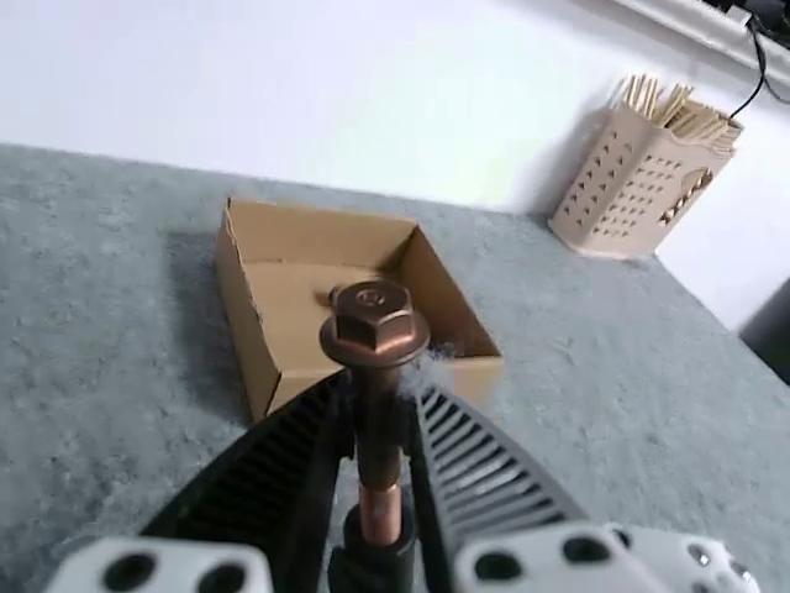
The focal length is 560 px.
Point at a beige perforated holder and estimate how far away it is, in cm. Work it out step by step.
Position in the image: (640, 179)
Edge pixels: (600, 256), (672, 134)
Size in pixels = sqrt((672 - 600)^2 + (256 - 134)^2) = 142 px
Physical size: about 15.6 cm
Depth = focal length * physical size / size in pixels = 560 * 15.6 / 142 = 61.5 cm
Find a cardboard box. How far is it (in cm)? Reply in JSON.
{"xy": [284, 256], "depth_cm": 41.9}
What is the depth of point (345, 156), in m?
0.530
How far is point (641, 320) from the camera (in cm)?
58.9
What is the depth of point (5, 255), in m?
0.330
